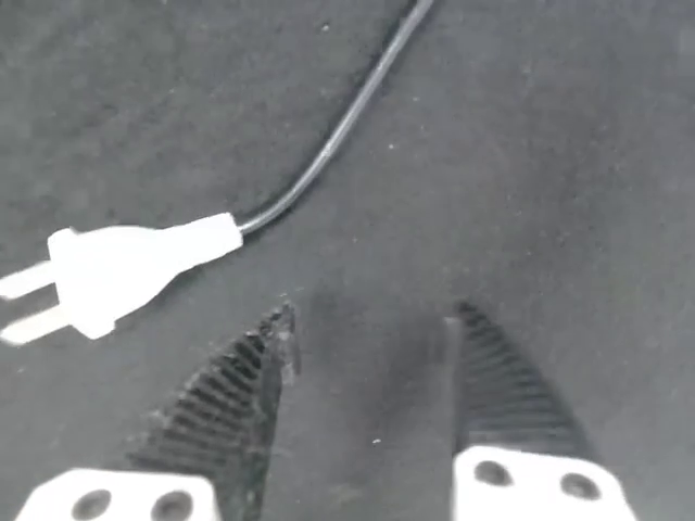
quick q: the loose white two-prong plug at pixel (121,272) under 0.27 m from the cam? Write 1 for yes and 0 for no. 1
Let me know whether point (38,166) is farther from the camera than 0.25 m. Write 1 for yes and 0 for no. 0
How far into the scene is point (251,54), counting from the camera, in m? about 0.108 m
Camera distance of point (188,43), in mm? about 105 mm
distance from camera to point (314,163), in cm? about 12.0 cm
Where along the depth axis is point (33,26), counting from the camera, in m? about 0.098 m
